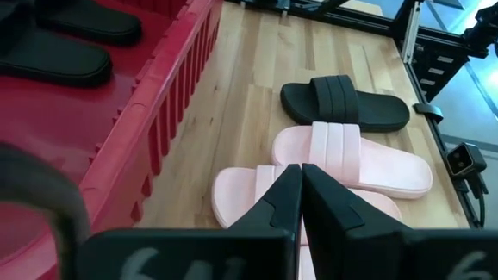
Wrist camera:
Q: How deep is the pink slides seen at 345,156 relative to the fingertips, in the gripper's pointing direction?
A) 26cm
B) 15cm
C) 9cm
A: A
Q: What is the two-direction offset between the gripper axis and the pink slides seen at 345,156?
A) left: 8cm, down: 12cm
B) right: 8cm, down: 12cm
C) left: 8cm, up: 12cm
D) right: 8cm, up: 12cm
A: B
